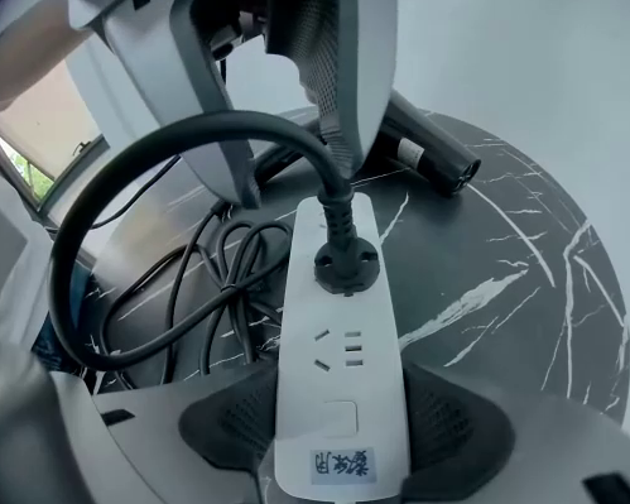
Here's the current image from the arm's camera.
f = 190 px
(1) The surface at [434, 359] and the long white plastic power strip at [336, 356]: distance?
A. 1.7 cm
B. 3.7 cm
C. 7.9 cm
Solution: C.
(2) Need to know if the surface at [434, 359] is further from the camera than the long white plastic power strip at [336, 356].
A. No
B. Yes
Solution: B.
(3) I want to know how far the surface at [399, 164] is from the camera.
A. 5.6 cm
B. 22.6 cm
C. 11.2 cm
D. 45.4 cm
Solution: B.
